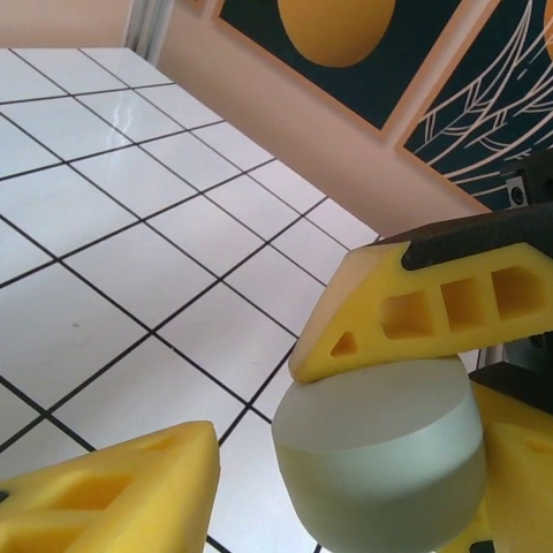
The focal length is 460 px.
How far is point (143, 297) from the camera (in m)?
0.393
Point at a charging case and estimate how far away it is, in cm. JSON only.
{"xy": [378, 444], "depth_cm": 7.1}
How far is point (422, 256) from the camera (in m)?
0.094
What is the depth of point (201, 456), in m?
0.080
